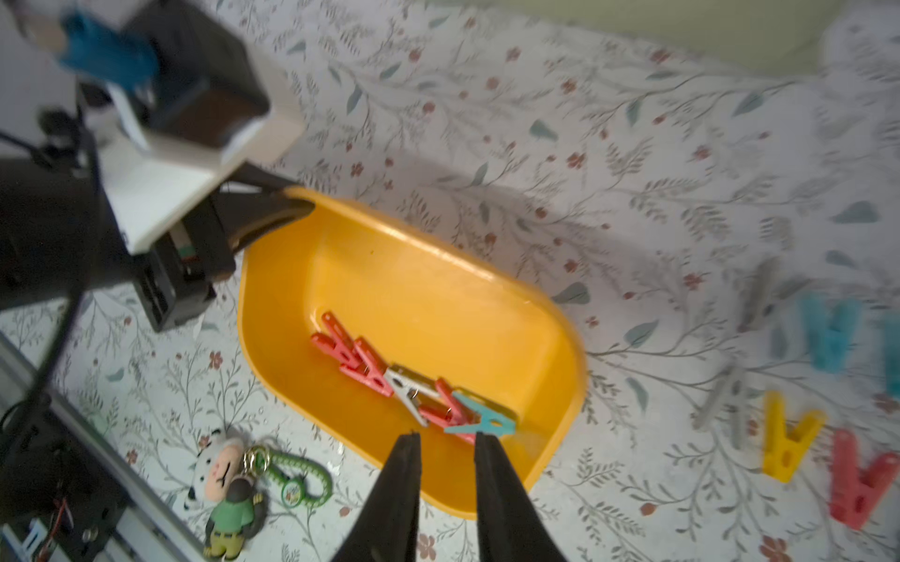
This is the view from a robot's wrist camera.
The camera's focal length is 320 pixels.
If the teal plastic clothespin at (495, 424) drifted to the right in the image, would it gain clearance from the grey plastic clothespin at (729, 393)?
=> no
Pushed sideways the long way to the frame's border, which border does the grey plastic clothespin at (729, 393) hit, left or right?
=> left
